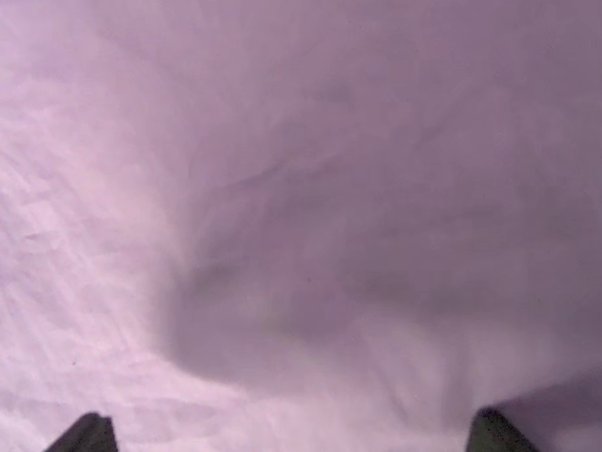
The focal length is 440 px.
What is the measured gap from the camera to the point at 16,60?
97 mm

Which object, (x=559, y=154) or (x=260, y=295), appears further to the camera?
(x=260, y=295)

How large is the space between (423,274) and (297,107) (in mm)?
40

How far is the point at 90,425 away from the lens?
0.09 m

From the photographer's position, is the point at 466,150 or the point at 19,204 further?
the point at 19,204

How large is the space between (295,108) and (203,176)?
0.03 m

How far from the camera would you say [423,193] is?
0.09 meters

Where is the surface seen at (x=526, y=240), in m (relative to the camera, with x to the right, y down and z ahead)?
(0.041, 0.002, 0.083)

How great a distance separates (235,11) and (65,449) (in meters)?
0.08

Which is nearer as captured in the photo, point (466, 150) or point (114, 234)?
point (466, 150)

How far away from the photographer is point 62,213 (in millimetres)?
106

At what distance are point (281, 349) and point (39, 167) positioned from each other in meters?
0.07

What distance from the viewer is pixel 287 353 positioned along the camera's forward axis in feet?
0.33

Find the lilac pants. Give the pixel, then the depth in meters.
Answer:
[334, 81], 0.085 meters

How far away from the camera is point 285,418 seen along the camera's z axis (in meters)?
0.10

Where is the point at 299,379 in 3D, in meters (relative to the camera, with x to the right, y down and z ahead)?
(-0.001, 0.031, 0.101)

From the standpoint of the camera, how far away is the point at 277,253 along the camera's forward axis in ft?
0.32

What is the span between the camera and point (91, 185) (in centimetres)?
10.2
